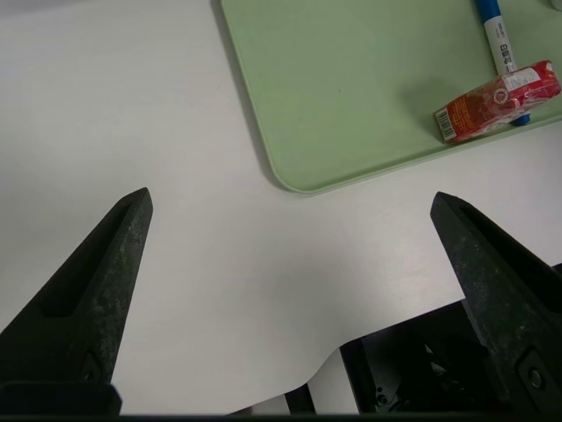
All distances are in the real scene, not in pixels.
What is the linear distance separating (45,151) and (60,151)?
0.01 meters

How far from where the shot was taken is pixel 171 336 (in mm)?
326

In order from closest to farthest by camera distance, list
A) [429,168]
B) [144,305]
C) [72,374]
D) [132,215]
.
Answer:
[72,374], [132,215], [144,305], [429,168]

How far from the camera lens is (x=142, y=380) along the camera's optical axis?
32.0 cm

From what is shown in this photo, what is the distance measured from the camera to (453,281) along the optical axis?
374 mm

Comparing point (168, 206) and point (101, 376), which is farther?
point (168, 206)

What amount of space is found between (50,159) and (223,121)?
154mm

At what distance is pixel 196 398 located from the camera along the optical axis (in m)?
0.33

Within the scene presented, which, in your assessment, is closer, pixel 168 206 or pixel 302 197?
pixel 168 206

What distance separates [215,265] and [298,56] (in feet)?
0.68

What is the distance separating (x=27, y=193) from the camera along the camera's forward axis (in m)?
0.31

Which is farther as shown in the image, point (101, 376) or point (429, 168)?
point (429, 168)

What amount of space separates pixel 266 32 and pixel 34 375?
0.35 m

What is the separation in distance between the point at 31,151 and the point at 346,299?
30.9cm

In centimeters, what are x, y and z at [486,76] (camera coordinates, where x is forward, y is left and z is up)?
(38.7, -20.6, 13.5)

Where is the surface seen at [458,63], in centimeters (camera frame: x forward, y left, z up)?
(38.2, -17.5, 14.6)

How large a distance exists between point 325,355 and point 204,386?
11.3cm

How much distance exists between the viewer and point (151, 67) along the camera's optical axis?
0.33 m

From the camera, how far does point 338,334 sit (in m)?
0.35

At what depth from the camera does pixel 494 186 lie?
38.5 cm

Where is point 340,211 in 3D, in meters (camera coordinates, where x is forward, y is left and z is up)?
(0.357, -0.055, 0.000)

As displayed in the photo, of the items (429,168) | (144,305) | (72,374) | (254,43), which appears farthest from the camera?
(429,168)

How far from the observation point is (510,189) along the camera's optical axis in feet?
1.27
